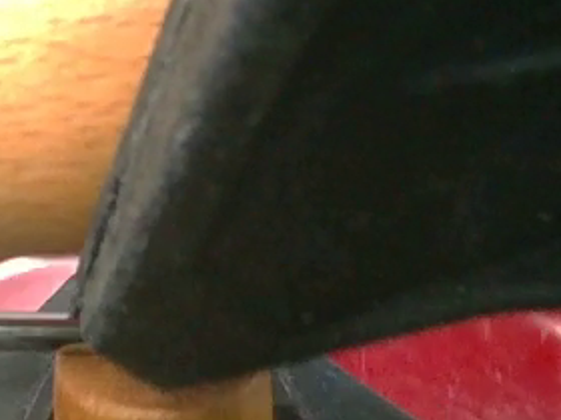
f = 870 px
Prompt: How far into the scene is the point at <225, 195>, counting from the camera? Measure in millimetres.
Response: 50 millimetres

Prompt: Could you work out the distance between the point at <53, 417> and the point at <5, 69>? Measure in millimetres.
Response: 42 millimetres

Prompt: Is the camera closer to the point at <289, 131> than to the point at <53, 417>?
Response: yes

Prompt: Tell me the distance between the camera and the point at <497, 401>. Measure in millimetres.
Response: 209 millimetres

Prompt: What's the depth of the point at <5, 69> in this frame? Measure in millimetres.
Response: 56 millimetres

